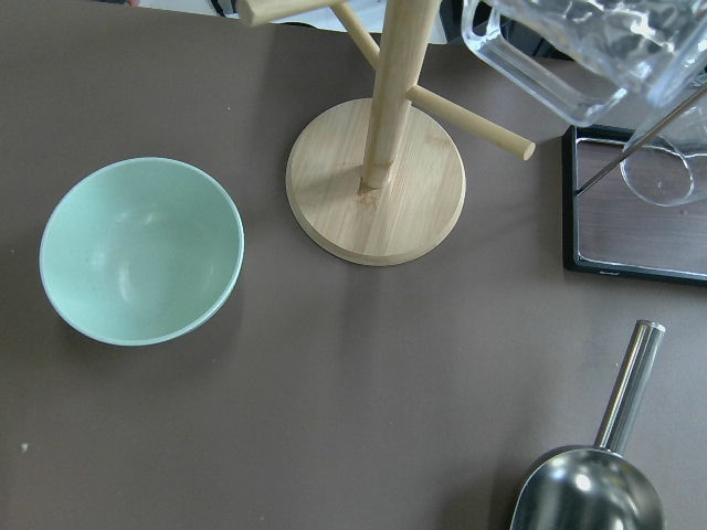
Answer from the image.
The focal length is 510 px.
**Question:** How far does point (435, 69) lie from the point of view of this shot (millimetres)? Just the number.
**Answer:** 469

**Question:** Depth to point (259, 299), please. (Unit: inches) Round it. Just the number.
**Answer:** 16

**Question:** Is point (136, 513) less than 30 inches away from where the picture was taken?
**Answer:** yes

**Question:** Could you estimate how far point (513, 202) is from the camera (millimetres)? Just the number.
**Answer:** 434

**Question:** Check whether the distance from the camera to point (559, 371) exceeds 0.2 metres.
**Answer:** yes

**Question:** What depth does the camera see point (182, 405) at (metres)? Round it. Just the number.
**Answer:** 0.37

